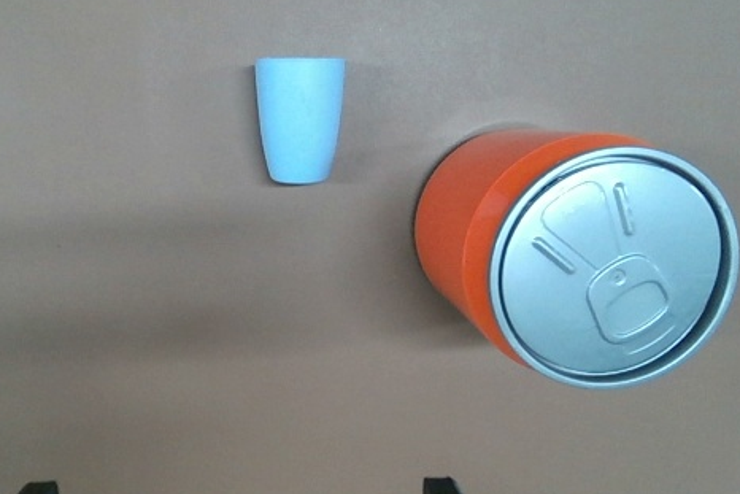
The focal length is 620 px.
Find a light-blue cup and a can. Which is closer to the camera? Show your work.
Light-blue cup: pixel (299, 88), depth ≈ 50.7 cm
Can: pixel (585, 247), depth ≈ 40.0 cm
Depths: 40.0 < 50.7
Closer: can
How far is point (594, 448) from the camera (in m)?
0.65
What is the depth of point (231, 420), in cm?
64.8
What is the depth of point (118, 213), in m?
0.60
